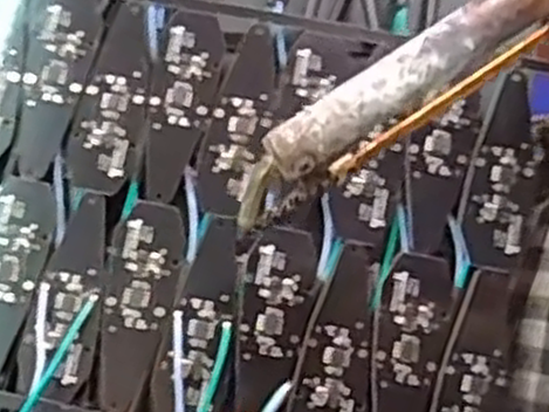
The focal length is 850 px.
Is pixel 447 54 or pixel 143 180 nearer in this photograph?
pixel 447 54

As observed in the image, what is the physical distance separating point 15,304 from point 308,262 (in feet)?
0.314

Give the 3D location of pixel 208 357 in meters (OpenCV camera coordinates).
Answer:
(-0.021, 0.048, 0.269)

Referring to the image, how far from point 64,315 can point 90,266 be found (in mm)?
18

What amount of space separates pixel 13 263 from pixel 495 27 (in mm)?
163

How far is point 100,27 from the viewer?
0.956ft

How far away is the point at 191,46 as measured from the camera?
0.952 feet

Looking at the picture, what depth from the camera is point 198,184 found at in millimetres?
281

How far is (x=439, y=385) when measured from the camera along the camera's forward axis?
0.273 m

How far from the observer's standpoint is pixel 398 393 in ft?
0.892

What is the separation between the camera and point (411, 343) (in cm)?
27.5

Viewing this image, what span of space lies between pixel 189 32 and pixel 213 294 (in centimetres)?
9.0

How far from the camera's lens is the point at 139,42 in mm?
291

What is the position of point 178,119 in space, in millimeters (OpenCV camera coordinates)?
(-32, -29, 285)

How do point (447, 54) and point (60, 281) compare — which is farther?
point (60, 281)

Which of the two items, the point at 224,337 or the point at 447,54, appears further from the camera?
the point at 224,337

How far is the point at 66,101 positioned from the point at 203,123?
4.7 cm

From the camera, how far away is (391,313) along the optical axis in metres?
0.277

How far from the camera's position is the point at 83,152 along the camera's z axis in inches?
11.04

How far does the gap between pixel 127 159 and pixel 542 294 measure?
0.515 ft

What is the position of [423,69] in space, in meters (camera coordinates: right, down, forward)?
(0.035, -0.032, 0.207)
